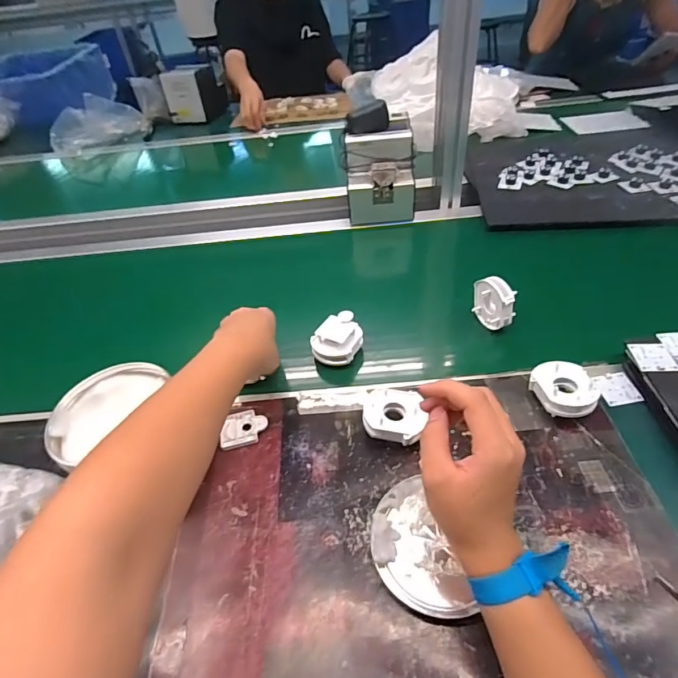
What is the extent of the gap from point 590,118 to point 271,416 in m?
1.372

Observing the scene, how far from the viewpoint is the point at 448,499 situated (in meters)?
0.330

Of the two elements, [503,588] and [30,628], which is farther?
[503,588]

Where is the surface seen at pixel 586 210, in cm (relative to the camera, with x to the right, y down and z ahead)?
(45.4, -23.7, 81.1)

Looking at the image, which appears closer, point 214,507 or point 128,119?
point 214,507

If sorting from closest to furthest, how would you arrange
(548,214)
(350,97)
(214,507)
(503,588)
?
(503,588) → (214,507) → (548,214) → (350,97)

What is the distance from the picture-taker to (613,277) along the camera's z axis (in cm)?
92.2

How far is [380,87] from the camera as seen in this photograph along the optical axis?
1136mm

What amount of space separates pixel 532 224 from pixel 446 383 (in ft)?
1.965

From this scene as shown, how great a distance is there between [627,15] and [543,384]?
1.778 metres

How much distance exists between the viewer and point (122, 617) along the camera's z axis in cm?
22.2

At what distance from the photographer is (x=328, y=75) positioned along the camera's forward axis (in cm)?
176.5

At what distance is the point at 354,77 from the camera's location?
4.689 feet

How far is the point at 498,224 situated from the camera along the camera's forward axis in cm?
80.3

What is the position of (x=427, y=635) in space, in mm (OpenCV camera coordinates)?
(74, 247, 367)

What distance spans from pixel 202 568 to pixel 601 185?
92.2 cm

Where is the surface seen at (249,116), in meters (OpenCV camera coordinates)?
(-0.264, -0.655, 1.299)

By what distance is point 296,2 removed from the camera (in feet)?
5.307

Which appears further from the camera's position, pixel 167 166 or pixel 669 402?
pixel 167 166

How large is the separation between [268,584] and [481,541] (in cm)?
20.5

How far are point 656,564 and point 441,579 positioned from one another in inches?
7.36

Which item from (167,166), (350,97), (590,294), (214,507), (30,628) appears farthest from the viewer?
(167,166)

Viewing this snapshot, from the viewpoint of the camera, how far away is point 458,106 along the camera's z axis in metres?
0.755
